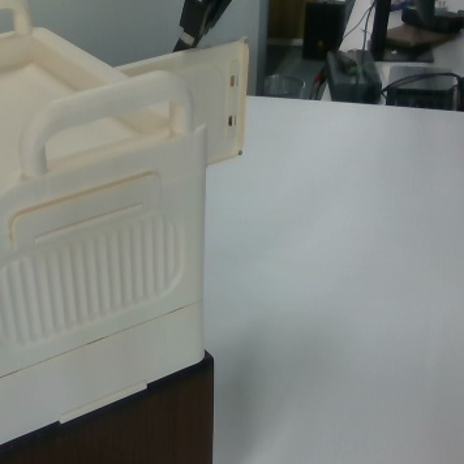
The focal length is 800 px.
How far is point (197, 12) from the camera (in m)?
0.897
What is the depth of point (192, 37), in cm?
95.3
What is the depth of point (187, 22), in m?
0.932
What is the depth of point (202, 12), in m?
0.890
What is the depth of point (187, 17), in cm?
91.5
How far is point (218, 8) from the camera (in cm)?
92.2
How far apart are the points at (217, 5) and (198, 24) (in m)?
0.034
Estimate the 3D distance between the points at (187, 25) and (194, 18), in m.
0.025
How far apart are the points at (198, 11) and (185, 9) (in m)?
0.019
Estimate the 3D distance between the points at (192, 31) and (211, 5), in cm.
3.6
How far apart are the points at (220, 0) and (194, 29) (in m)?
0.043
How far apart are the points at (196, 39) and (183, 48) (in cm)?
1.9
